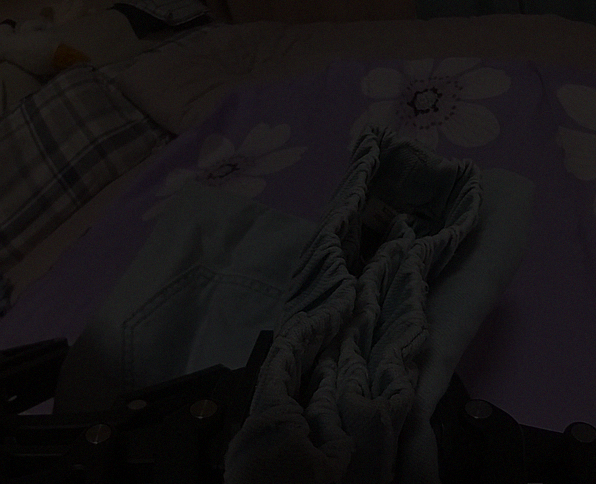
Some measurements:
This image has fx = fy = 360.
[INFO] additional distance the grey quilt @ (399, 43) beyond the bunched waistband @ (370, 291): 65.0 centimeters
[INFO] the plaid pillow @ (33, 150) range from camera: 60.0 centimeters
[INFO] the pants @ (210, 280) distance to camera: 18.5 centimeters
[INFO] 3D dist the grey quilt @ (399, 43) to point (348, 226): 82.1 centimeters
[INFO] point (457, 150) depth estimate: 37.0 centimeters
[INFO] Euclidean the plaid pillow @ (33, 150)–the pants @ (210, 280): 69.5 centimeters
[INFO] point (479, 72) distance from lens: 41.2 centimeters
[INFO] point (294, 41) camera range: 100.6 centimeters
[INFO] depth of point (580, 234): 23.1 centimeters
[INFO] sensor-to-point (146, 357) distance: 15.7 centimeters
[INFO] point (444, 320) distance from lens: 9.8 centimeters
